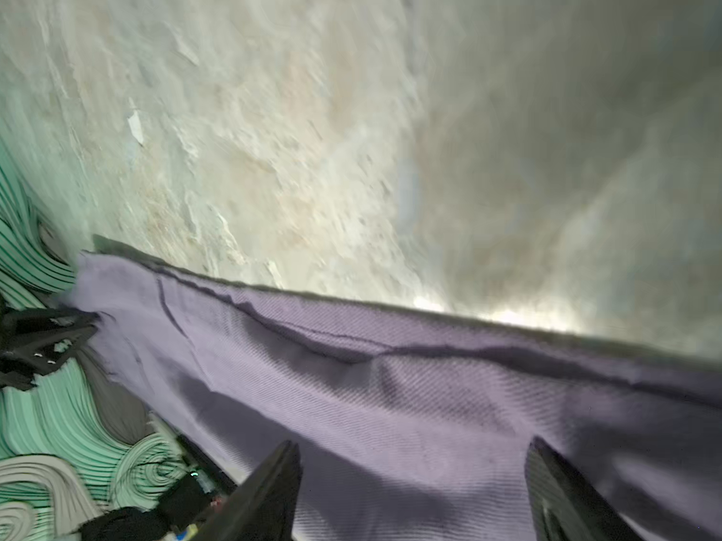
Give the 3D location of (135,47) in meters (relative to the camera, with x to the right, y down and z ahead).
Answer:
(-0.106, -0.100, 0.170)

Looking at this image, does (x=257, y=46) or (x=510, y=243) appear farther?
(x=257, y=46)

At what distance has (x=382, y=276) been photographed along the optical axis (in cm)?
10.7

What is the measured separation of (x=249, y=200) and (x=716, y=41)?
14.6 cm

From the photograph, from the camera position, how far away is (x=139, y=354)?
45.6 cm

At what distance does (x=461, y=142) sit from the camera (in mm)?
73

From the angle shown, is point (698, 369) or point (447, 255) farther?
point (447, 255)

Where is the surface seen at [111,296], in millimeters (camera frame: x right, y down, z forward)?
(-284, 28, 412)

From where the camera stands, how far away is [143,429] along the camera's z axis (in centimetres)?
78.0

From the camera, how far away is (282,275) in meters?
0.15

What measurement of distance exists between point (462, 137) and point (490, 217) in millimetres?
18

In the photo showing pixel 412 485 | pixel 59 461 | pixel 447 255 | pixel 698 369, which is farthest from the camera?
pixel 59 461

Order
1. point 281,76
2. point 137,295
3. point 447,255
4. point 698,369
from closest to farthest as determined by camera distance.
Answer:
point 698,369, point 447,255, point 281,76, point 137,295

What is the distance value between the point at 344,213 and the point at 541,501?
0.293 feet

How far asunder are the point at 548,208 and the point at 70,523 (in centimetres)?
101.4

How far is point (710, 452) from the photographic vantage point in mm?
57

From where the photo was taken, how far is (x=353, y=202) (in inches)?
4.09

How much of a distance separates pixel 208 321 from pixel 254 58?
0.529 ft

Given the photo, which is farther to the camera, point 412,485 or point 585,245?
point 412,485

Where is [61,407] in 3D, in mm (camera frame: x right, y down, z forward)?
(-559, 242, 685)

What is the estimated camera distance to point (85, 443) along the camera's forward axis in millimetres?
715

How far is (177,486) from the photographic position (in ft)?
1.70

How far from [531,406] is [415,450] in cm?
6.1
